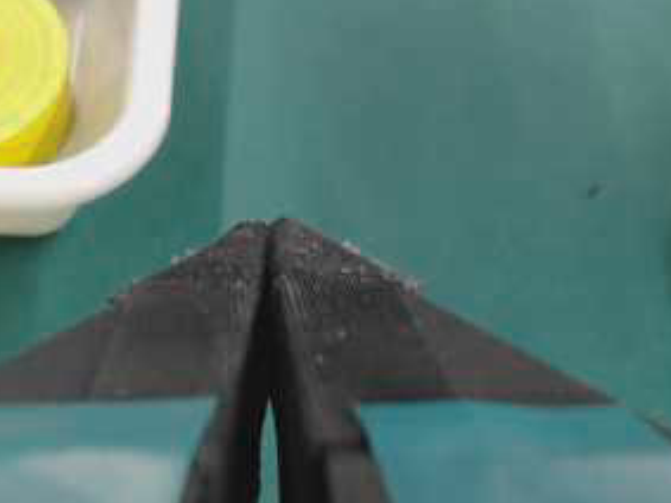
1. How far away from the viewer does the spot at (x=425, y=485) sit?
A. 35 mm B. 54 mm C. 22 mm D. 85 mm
D.
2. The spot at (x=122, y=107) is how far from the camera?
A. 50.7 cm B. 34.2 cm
B.
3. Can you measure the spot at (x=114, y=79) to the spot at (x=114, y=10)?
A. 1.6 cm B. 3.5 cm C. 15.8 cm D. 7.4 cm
B.
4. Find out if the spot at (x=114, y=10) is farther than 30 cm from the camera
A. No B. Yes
B.
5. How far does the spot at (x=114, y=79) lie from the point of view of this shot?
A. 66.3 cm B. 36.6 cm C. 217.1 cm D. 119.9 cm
B.
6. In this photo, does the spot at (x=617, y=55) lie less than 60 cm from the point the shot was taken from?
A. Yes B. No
A.
